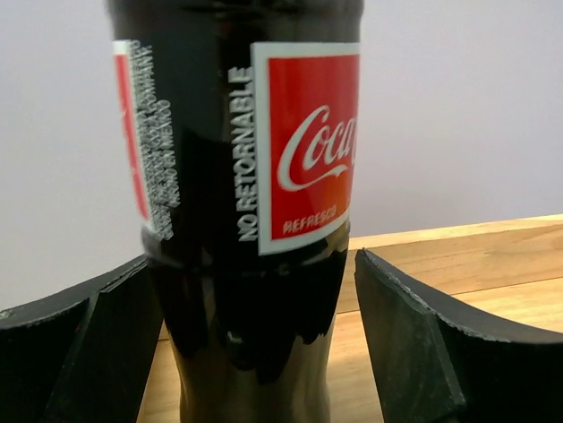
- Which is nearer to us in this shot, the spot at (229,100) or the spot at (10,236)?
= spot at (229,100)
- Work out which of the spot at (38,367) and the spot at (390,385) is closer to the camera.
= spot at (38,367)
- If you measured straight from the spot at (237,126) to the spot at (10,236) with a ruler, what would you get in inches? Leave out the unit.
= 12.1
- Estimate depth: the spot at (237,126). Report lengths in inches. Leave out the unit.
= 2.7
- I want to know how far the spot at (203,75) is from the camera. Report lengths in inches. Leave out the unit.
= 2.5
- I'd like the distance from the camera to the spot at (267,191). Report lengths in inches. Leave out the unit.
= 3.0
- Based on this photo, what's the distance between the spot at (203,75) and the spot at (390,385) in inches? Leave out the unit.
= 3.9
